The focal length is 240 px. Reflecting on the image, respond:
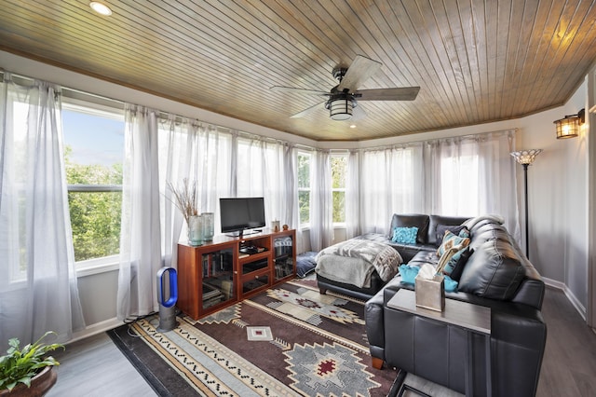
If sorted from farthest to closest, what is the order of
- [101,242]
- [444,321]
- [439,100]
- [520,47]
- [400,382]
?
[439,100] > [101,242] > [520,47] > [400,382] > [444,321]

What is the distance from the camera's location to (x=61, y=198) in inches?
86.6

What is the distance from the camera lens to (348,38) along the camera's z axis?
192cm

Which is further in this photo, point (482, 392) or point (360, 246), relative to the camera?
point (360, 246)

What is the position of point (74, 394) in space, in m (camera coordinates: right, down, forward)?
(-1.54, 1.35, 1.67)

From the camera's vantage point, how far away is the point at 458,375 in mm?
1480

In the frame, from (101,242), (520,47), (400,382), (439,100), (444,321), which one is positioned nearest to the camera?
(444,321)

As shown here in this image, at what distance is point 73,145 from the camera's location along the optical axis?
2.44 metres

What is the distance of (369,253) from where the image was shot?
294 cm

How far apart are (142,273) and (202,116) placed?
6.94 feet

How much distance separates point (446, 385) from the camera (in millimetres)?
1532

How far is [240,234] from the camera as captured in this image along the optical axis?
3.28 meters

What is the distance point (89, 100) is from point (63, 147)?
54cm

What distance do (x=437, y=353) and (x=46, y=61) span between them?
3906 mm

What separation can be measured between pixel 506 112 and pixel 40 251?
5.95 metres

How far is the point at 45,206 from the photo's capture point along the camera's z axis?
2.12 m

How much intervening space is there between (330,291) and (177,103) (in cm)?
317

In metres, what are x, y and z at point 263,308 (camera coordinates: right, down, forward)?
(-0.41, 1.31, 2.87)

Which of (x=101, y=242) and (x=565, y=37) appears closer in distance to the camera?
(x=565, y=37)

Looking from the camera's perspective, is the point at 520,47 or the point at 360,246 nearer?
the point at 520,47

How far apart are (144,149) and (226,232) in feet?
4.49

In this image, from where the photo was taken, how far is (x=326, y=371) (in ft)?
6.04

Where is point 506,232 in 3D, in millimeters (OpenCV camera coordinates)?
(2024, 331, 2354)
